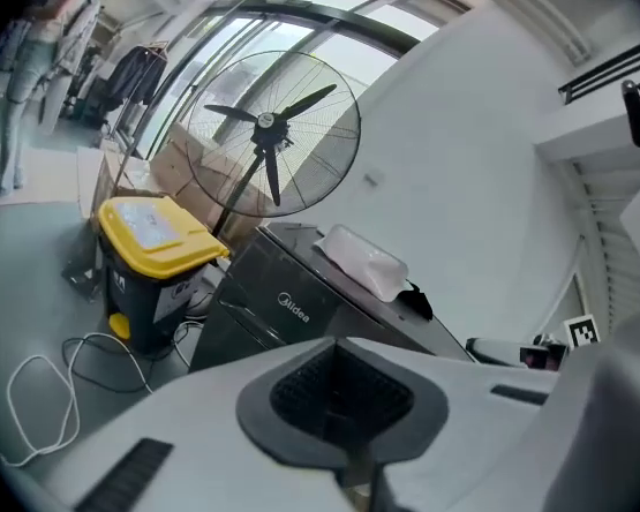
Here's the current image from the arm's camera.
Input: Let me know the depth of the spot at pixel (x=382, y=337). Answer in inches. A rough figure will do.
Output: 8 in, roughly.
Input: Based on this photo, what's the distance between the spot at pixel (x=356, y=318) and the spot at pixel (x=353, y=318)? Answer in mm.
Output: It comes to 4 mm.
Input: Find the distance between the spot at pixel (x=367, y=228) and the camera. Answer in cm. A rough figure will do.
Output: Somewhere near 96 cm.
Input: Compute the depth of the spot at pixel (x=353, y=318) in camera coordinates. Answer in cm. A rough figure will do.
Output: The depth is 20 cm.
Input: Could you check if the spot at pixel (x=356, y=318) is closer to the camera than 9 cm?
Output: no
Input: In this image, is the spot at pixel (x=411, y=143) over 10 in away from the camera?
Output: yes
